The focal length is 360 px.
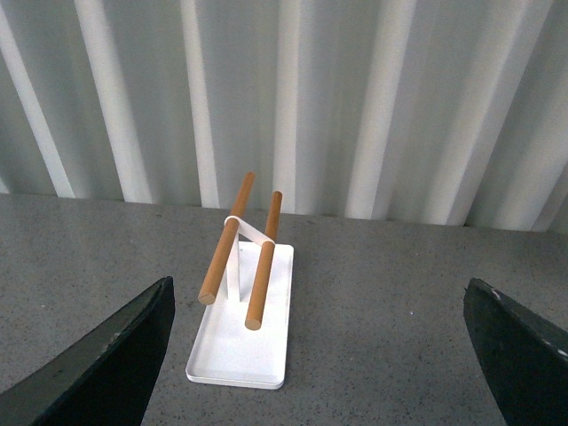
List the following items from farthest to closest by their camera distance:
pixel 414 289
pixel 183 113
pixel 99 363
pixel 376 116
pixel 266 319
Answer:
pixel 183 113 > pixel 376 116 > pixel 414 289 > pixel 266 319 > pixel 99 363

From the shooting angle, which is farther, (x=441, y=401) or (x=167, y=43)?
(x=167, y=43)

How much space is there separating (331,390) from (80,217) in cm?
53.2

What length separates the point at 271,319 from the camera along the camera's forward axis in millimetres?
453

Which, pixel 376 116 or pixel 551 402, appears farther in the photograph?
pixel 376 116

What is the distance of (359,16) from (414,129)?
0.670 feet

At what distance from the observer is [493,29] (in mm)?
504

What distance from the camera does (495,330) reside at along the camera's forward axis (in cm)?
8.6

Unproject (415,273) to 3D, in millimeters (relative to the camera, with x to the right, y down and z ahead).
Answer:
(205, 86, 550)

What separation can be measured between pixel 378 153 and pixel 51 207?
61.5 centimetres

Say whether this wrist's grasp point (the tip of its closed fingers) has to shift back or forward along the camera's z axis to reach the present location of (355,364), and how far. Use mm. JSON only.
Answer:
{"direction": "forward", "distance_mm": 304}

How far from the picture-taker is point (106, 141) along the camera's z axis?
2.154ft

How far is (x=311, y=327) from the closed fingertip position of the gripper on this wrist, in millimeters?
368

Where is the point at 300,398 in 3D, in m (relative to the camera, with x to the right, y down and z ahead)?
(0.017, 0.188, 0.367)

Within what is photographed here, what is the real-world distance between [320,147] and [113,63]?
35.6cm

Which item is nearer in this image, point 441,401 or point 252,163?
point 441,401

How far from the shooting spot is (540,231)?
684 millimetres

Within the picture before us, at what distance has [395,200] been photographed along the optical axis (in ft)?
2.24

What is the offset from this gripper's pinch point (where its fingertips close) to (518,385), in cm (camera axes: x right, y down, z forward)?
(4.4, 1.6, -2.3)

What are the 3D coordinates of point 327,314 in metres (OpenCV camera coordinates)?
(0.058, 0.128, 0.470)

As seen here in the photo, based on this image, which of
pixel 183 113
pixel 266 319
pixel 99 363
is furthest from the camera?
pixel 183 113

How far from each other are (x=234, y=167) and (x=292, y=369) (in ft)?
1.26

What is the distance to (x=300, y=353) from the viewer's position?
41.5 cm

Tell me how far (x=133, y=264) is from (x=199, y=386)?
0.24m

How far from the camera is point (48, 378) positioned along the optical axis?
62 mm

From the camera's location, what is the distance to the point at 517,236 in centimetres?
66.5

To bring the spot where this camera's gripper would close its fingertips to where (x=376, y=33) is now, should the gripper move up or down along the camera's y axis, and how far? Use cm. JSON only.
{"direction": "up", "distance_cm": 29.2}
